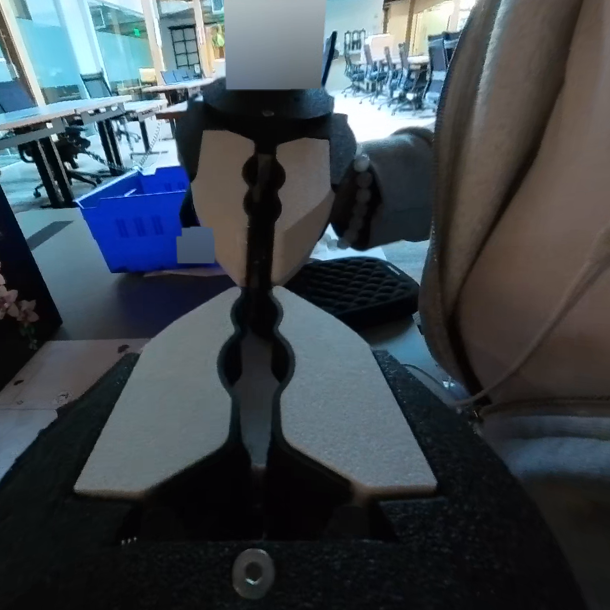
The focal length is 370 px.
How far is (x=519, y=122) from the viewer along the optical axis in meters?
0.17

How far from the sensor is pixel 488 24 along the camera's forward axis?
0.556ft

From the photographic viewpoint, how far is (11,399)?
0.28 metres

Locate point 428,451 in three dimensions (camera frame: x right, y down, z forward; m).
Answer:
(0.022, 0.028, 0.073)

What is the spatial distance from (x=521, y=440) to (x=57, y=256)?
2.091 feet

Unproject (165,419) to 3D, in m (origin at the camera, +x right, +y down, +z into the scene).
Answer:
(-0.029, 0.024, 0.073)

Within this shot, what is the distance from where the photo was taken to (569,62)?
0.16 meters

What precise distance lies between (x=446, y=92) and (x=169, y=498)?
0.21m

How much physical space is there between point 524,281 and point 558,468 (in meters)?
0.07

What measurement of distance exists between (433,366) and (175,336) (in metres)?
0.27

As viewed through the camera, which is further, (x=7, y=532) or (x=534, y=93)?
(x=534, y=93)

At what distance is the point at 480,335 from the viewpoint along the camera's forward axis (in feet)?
0.65

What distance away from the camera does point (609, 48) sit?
0.457 ft

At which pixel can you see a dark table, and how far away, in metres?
(81, 295), 0.439 metres

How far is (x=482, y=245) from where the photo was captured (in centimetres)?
19.8

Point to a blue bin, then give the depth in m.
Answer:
[133,228], 0.435 m

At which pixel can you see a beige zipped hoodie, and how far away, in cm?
[559,209], 15.8 cm

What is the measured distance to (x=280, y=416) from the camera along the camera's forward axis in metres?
0.08
